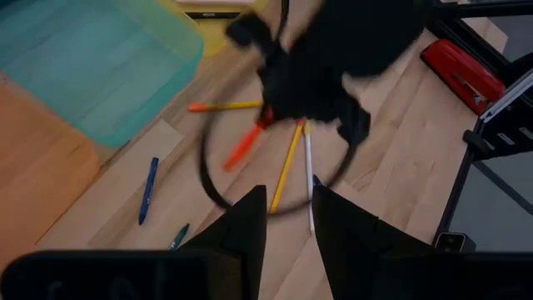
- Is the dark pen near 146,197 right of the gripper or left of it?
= left
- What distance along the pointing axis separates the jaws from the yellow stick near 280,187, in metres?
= 0.264
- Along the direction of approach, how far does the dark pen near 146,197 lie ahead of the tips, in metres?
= 0.208
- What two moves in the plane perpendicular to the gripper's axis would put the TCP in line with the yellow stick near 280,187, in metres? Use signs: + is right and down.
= (0.007, 0.131)
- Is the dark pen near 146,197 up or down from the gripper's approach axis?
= down
